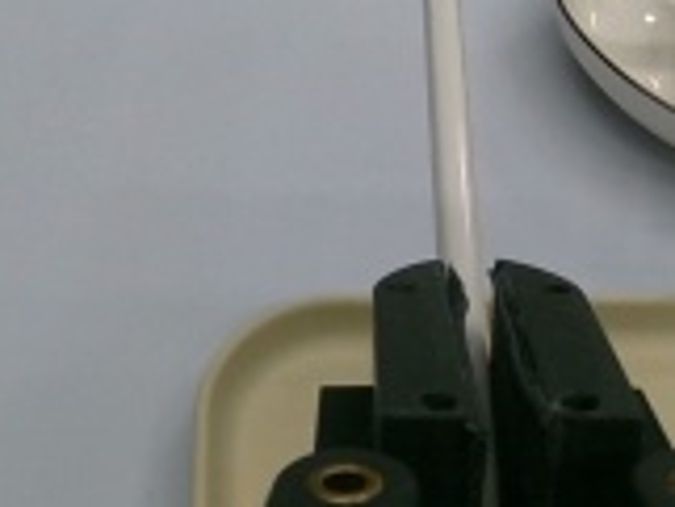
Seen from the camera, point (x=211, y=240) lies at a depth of 250 mm.
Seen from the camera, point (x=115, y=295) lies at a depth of 233 mm.
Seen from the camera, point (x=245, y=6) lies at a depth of 336 mm.
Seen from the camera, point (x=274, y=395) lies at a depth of 211 mm.
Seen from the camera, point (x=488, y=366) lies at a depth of 95 mm.
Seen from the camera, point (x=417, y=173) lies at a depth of 280 mm.
